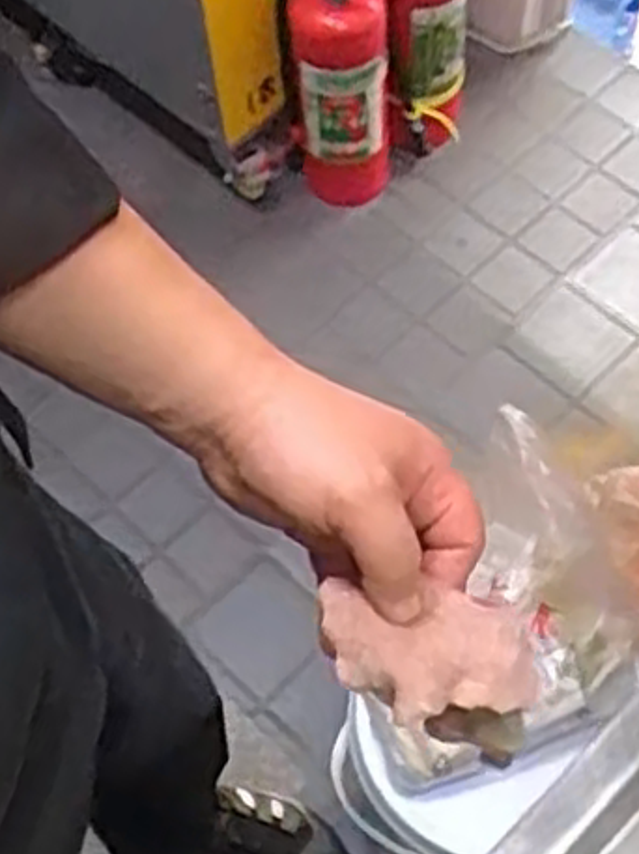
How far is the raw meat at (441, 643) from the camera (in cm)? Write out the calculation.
Opposite edges: (324, 648), (535, 665)
Physical size ~ 8.9 cm
Apparent size = sqrt((535 - 324)**2 + (665 - 648)**2) = 212 px
Focal length ~ 1210 px
Depth = focal length * physical size / apparent size = 1210 * 8.9 / 212 = 50.8 cm
